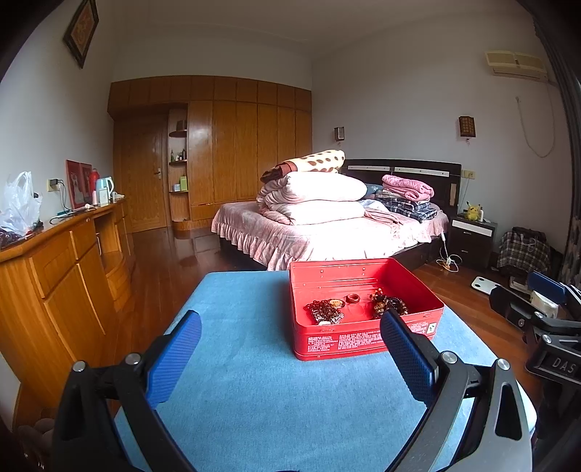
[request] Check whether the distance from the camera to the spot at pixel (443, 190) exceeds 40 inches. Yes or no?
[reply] yes
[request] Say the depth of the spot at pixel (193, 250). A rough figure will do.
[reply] 2.40 meters
